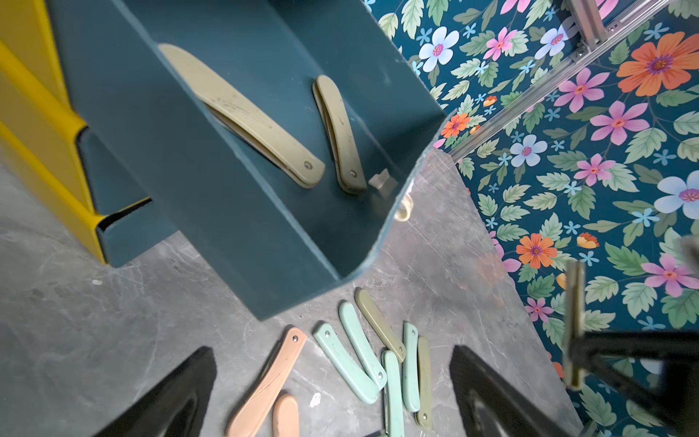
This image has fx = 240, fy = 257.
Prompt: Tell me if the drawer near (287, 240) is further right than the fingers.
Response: No

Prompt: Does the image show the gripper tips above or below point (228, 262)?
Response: Below

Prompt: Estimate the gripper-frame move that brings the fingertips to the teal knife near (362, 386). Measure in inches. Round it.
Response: 1 in right; 7 in down; 4 in forward

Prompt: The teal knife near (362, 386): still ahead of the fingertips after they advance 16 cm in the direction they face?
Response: No

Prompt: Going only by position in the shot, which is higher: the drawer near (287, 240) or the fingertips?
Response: The drawer near (287, 240)

